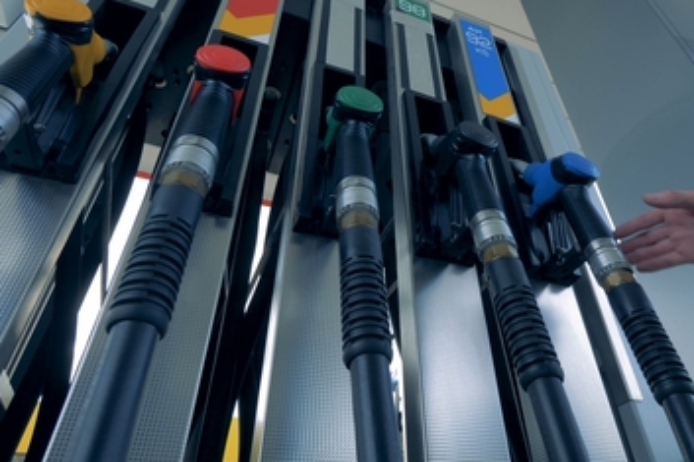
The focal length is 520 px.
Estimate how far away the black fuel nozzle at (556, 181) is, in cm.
58.2
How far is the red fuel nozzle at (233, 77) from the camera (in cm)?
51.2
